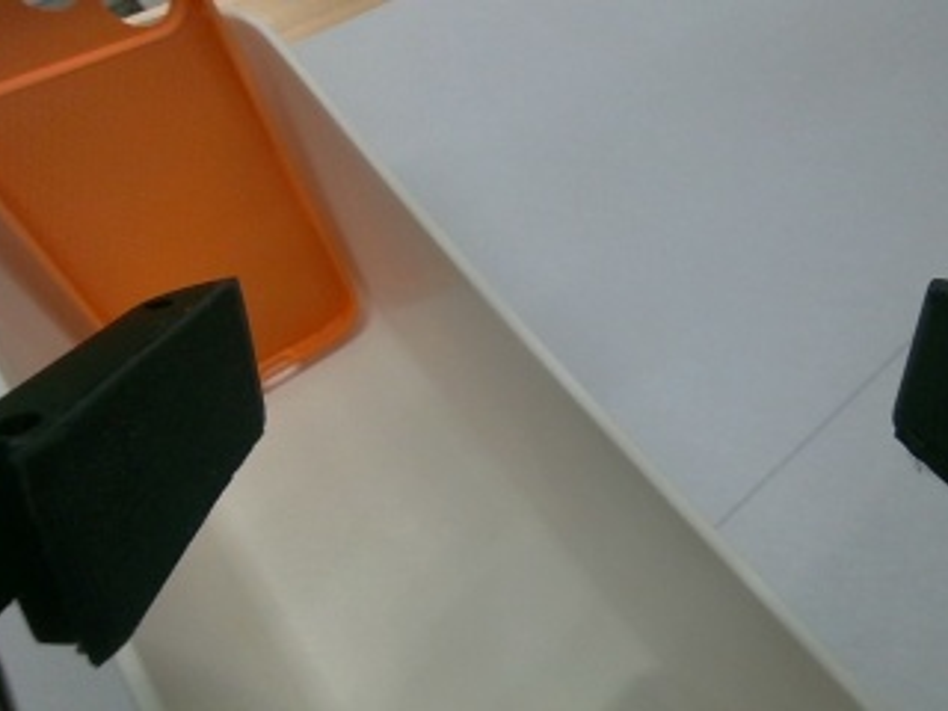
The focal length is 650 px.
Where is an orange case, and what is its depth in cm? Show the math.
Location: (93, 114)
Edge pixels: (15, 232), (257, 101)
Size in the image = √((257 − 15)² + (232 − 101)²) = 275 px
Real size ≈ 7.4 cm
Distance from the camera = focal length × real size / size in the image = 650 × 7.4 / 275 = 17.5 cm
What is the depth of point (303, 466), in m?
0.21
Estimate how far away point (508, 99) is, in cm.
30.7
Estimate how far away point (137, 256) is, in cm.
19.1
